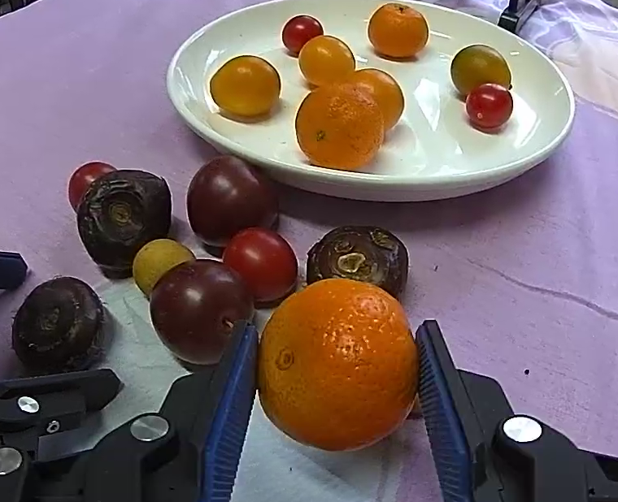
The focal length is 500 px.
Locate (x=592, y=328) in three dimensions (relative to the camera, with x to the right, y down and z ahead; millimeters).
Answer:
(127, 38, 199)

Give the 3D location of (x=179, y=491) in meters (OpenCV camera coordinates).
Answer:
(-0.021, 0.038, 0.071)

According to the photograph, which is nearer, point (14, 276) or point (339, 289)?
point (339, 289)

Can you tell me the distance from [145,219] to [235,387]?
13.3cm

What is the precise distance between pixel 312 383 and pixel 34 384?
0.098m

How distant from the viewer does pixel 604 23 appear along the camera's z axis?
0.433 m

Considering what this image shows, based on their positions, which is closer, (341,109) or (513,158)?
(341,109)

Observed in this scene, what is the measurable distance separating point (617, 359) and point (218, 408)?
181mm

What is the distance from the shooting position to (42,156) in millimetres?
277

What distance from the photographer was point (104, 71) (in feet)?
1.138

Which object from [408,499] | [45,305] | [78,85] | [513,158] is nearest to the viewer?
[408,499]

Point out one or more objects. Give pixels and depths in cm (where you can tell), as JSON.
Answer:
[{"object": "plate", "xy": [531, 143]}, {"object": "orange mandarin", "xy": [337, 364], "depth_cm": 10.7}]

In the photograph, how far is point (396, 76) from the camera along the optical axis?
33.6 cm

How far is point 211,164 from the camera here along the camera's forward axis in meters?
0.222

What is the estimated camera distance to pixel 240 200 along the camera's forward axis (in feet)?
0.698

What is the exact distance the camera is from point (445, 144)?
0.279 m

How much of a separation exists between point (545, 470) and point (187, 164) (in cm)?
24.6

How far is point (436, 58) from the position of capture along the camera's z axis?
13.87 inches
